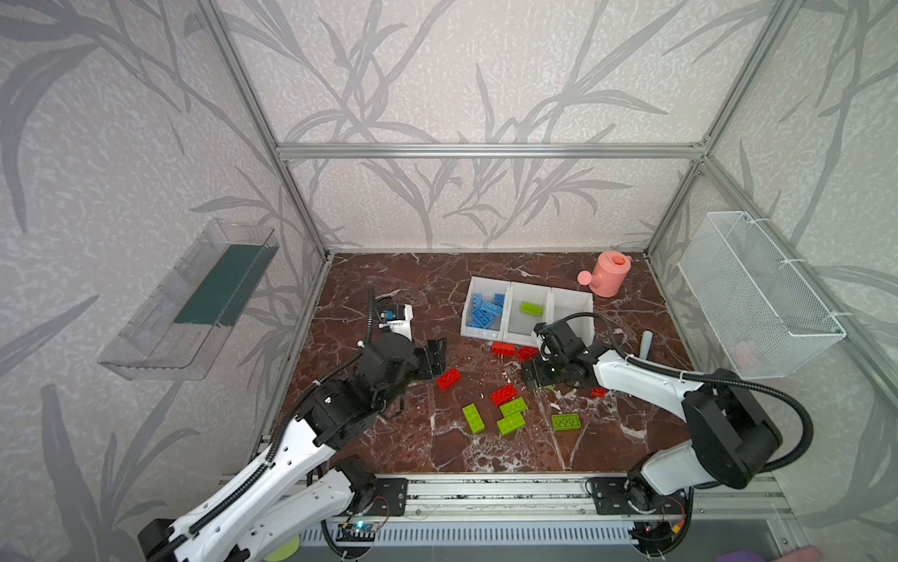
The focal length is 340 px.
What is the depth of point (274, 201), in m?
0.988
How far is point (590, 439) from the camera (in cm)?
83.4
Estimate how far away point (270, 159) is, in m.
0.952
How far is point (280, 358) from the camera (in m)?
1.015
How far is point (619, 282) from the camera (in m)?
1.065
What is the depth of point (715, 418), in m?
0.442
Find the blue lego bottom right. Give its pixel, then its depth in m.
(482, 317), 0.995 m
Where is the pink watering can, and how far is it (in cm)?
(607, 279), 104.6 cm
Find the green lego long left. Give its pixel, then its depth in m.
(471, 413), 0.857 m
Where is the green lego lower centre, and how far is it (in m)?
(512, 422), 0.839 m
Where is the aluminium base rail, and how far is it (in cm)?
(431, 499), 76.2 cm
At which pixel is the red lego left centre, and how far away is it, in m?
(446, 381), 0.905 m
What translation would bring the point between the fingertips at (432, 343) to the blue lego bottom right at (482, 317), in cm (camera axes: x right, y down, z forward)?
11.2, -2.6, 27.8
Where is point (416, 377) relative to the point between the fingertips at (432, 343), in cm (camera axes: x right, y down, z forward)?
-1.7, 4.0, -10.7
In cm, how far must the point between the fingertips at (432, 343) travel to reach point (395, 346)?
20.6
